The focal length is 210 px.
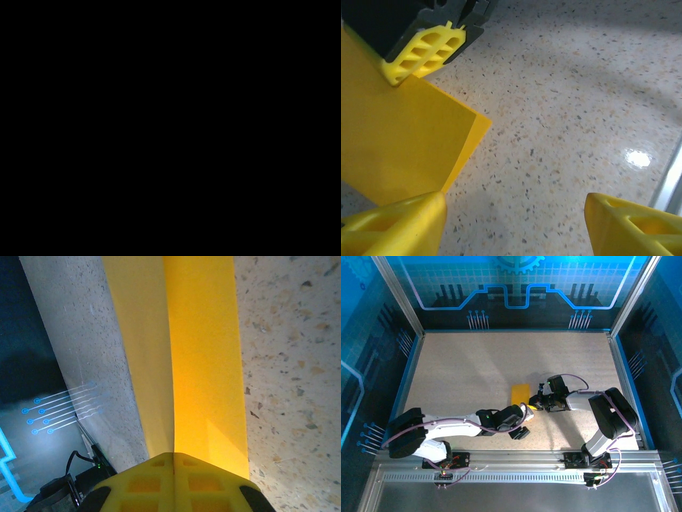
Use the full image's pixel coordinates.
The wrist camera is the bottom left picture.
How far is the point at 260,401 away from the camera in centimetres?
7.9

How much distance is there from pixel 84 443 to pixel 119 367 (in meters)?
0.65

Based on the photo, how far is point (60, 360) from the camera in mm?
534

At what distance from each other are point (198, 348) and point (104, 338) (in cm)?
13.2

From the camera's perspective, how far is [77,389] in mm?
449

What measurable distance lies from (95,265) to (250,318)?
0.467 feet

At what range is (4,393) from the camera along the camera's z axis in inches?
23.39

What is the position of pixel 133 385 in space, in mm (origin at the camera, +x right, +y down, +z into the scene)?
(-31, -1, 176)

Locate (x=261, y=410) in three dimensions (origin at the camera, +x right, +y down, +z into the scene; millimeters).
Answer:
(35, 10, 80)

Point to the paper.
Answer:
(202, 362)

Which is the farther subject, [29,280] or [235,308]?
[29,280]

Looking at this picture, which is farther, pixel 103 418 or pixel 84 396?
pixel 84 396

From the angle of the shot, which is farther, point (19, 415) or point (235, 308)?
point (19, 415)

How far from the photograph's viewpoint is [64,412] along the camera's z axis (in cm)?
69.2

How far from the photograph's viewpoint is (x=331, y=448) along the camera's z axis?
0.209 feet

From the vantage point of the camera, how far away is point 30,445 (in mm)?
652

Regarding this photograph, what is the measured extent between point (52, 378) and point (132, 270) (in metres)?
0.64

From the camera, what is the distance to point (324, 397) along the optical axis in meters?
0.06
